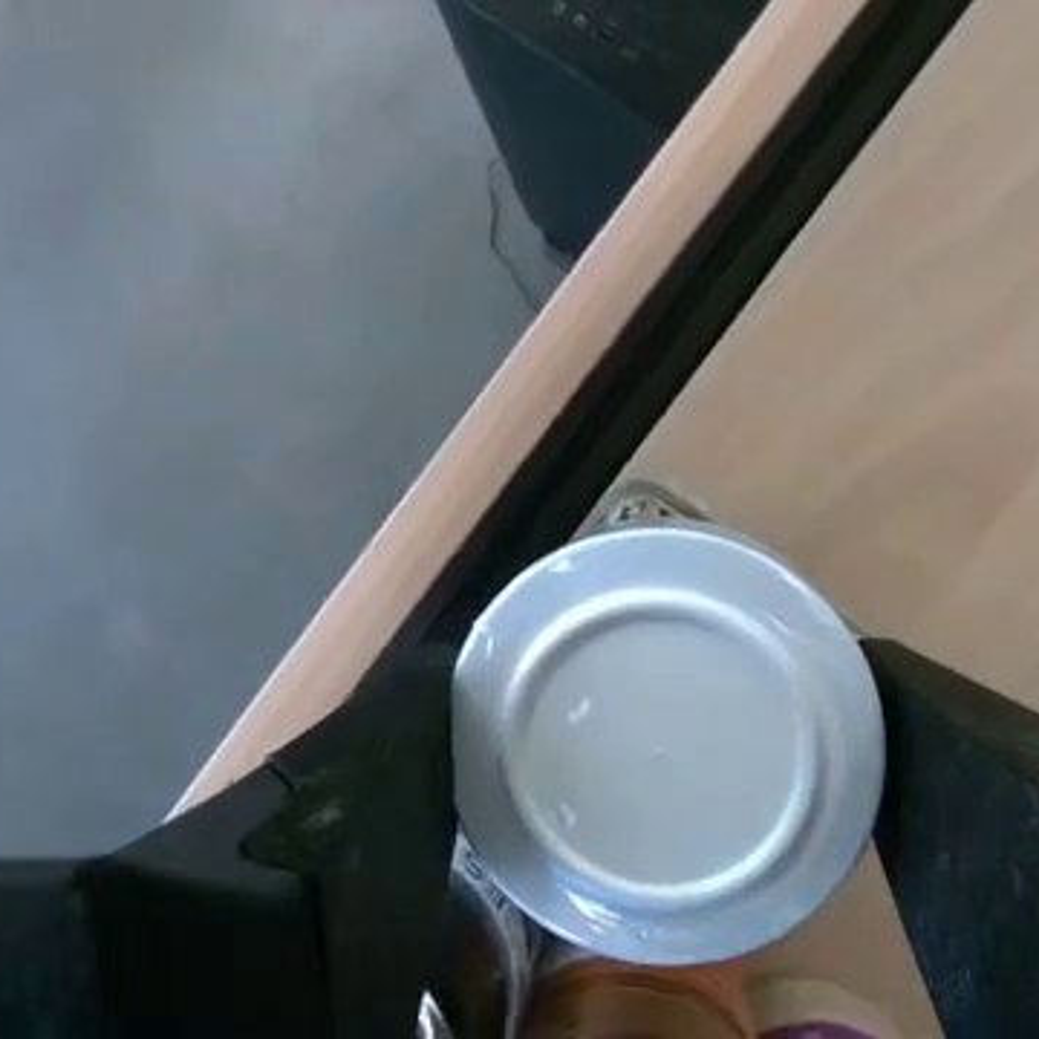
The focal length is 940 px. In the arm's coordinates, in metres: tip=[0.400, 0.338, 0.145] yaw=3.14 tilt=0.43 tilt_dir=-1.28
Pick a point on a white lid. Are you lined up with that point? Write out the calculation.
White lid: pixel (668, 725)
Spot straight below the gripper: (650, 690)
Error right in the picture: about 0.003 m
Error up in the picture: about -0.001 m
Picture right, in the arm's axes = (cos(yaw), sin(yaw)) = (cos(3.14), sin(3.14)) = (-1.000, 0.002)
Picture up, in the arm's axes = (-sin(yaw), cos(yaw)) = (-0.002, -1.000)
Move = error right * picture right + error up * picture up = 0.003 * (-1.000, 0.002) + (-0.001) * (-0.002, -1.000) = (-0.003, 0.001) m
New position = tip + move = (0.400, 0.338) + (-0.003, 0.001) = (0.397, 0.339) m
Length of the move = sqrt((-0.003)^2 + 0.001^2) = 0.003 m
Lined up (within 0.02 m)? 0.003 < 0.02, so yes
